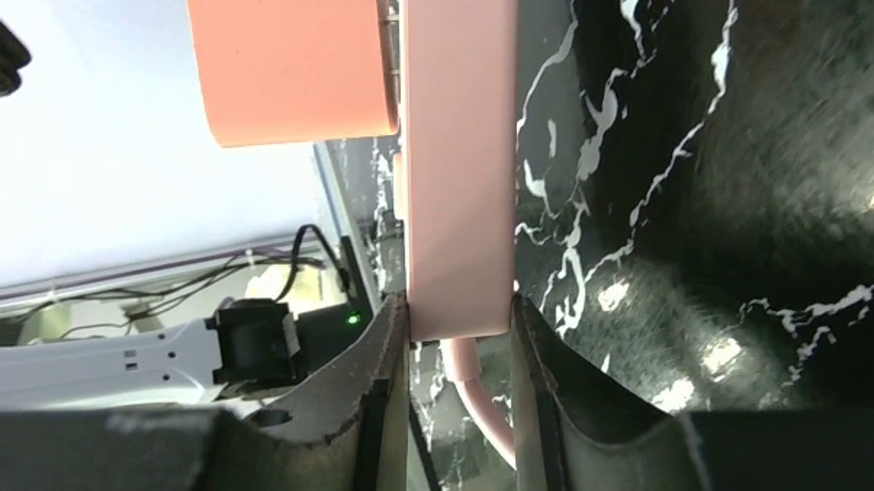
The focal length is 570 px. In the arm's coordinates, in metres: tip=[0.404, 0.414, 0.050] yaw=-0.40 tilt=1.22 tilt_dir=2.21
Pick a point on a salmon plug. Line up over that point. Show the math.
Salmon plug: pixel (292, 50)
Going straight down, the gripper lands at: (595, 276)
Error right in the picture: about -0.023 m
Error up in the picture: about 0.063 m
Picture right, in the arm's axes = (cos(yaw), sin(yaw)) = (cos(-0.40), sin(-0.40)) = (0.921, -0.389)
Picture up, in the arm's axes = (-sin(yaw), cos(yaw)) = (0.389, 0.921)
Move = error right * picture right + error up * picture up = -0.023 * (0.921, -0.389) + 0.063 * (0.389, 0.921) = (0.003, 0.067) m
New position = tip + move = (0.404, 0.414) + (0.003, 0.067) = (0.407, 0.481) m
Distance to move = sqrt(0.003^2 + 0.067^2) = 0.067 m
Lined up to begin with (within 0.02 m)? 0.067 >= 0.02, so no
